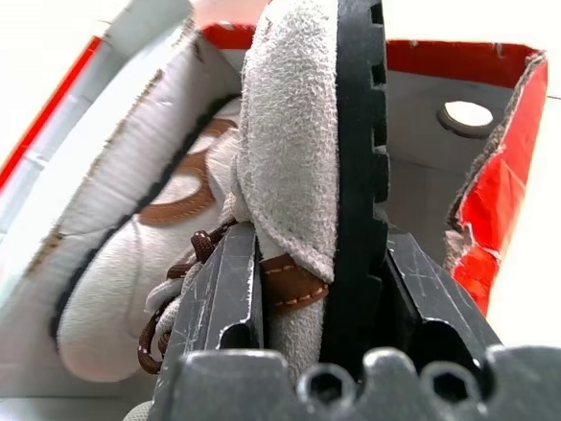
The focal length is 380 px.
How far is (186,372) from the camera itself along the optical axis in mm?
51

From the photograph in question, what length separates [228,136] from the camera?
144 mm

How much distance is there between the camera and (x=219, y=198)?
13.3 centimetres

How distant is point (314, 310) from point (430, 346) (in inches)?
0.79

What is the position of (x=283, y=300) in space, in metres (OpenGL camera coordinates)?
(0.001, -0.016, -0.068)

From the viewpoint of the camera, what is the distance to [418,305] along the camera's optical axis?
6.1 cm

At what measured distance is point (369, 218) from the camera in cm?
6.6

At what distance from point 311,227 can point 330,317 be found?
1.7cm

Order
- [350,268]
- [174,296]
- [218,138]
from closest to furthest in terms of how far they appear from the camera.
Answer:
[350,268]
[174,296]
[218,138]

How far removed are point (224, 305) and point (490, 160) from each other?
72 millimetres

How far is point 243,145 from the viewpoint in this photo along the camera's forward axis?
78mm

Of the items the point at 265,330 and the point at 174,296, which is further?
the point at 174,296

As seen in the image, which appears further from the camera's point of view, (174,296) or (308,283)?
(174,296)

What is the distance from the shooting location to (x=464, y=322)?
0.197 feet

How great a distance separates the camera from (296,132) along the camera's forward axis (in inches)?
2.68

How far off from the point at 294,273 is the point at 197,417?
2.9 cm

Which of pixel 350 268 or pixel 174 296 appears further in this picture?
pixel 174 296

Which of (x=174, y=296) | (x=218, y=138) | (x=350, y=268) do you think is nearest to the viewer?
(x=350, y=268)

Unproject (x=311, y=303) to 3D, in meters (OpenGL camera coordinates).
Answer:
(0.005, -0.017, -0.067)

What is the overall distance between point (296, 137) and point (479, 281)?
0.167 feet

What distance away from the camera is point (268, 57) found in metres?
0.07

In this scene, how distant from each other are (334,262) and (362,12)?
0.156 ft

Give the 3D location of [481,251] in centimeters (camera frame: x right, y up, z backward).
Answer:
(4.5, -0.9, -8.4)
